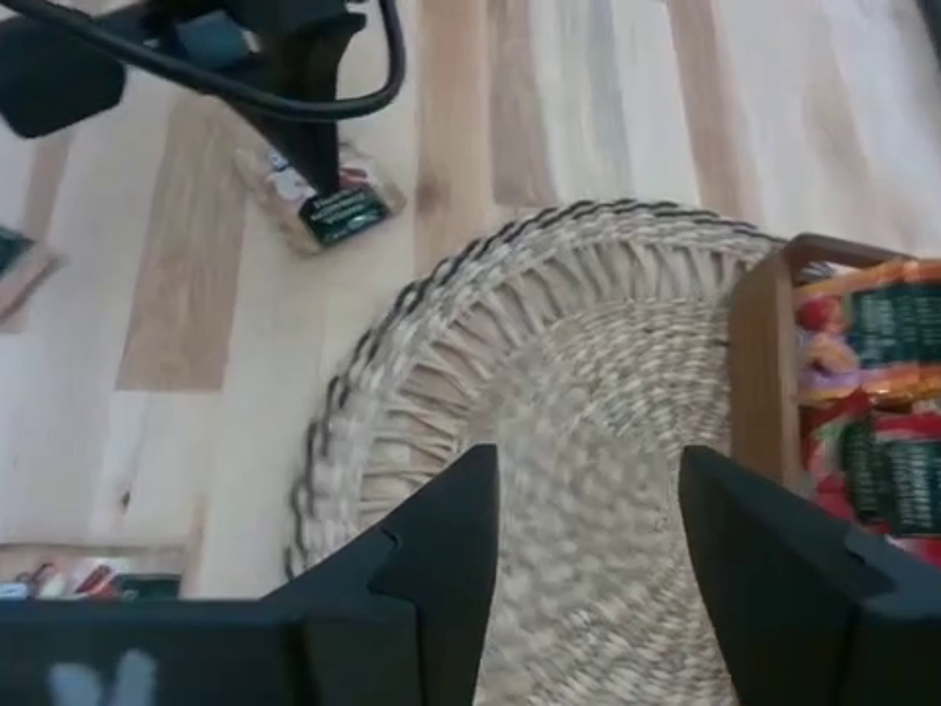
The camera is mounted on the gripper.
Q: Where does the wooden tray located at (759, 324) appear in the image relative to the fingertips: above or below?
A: In the image, the wooden tray located at (759, 324) is above the fingertips.
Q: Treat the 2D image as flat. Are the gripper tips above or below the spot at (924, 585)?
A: In the 2D image, the gripper tips are above the spot at (924, 585).
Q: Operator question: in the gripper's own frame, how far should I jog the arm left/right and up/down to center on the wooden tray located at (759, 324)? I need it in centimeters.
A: It's 10.7 centimeters to the right and 4.2 centimeters down.
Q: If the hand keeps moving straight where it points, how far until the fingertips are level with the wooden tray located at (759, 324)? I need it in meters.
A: Estimated 0.213 meters.
